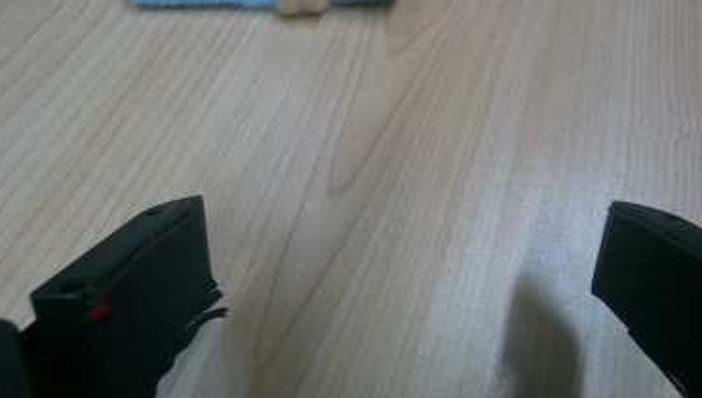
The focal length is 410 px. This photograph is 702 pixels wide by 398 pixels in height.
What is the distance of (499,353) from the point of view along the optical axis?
10.0 centimetres

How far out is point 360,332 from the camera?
104 millimetres

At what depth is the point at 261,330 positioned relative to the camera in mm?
104

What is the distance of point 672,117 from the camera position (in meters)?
0.132

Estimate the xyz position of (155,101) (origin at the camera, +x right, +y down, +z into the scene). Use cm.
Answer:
(-6.5, -3.2, 13.8)

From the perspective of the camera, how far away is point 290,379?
0.099 m

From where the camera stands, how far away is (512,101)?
0.445 feet

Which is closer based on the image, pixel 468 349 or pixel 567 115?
pixel 468 349

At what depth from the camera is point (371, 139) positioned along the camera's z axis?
0.426 ft

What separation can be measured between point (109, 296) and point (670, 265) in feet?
0.296

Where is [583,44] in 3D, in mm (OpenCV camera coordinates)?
(84, -56, 147)

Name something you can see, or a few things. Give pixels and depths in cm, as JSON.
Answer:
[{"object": "tabletop", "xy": [417, 136], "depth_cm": 13.0}]

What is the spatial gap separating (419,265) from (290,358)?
0.041 metres

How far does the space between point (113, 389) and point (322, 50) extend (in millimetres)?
120

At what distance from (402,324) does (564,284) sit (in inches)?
1.77

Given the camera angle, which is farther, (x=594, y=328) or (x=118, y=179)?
(x=118, y=179)

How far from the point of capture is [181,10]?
15.8 centimetres

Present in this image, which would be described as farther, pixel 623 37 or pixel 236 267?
pixel 623 37
